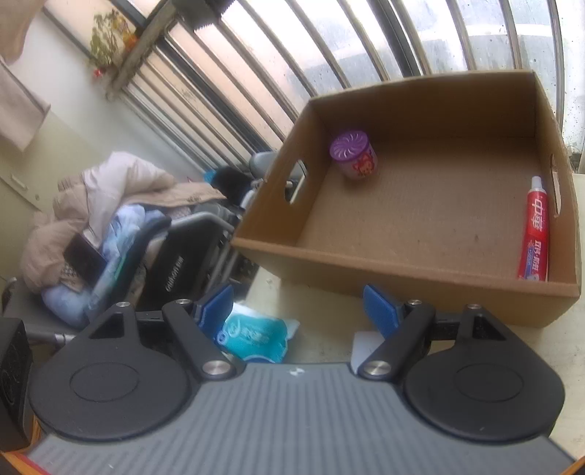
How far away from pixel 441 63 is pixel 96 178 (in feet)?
3.26

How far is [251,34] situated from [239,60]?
13.7 centimetres

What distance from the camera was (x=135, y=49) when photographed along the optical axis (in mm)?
866

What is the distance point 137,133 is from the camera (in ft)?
4.89

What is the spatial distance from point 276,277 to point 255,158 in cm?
66.9

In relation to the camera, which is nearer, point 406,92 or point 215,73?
point 406,92

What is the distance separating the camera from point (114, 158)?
655 millimetres

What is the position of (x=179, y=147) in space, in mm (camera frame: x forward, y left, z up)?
(1659, 770, 513)

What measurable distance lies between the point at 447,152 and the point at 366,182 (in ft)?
0.48

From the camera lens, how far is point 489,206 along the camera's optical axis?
0.30 m

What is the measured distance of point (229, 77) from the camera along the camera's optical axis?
897 mm

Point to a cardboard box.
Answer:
(402, 261)

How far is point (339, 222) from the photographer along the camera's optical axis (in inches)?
16.95

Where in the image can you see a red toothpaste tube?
[535, 234]

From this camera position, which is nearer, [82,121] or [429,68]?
[429,68]

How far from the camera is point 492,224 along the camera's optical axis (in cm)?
28.3

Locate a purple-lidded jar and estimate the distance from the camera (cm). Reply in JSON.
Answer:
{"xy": [353, 155], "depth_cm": 41.8}

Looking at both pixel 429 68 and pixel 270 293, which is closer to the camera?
pixel 270 293

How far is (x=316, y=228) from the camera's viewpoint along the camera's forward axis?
0.45m

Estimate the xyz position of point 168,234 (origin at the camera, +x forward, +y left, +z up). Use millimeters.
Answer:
(620, 309, -24)
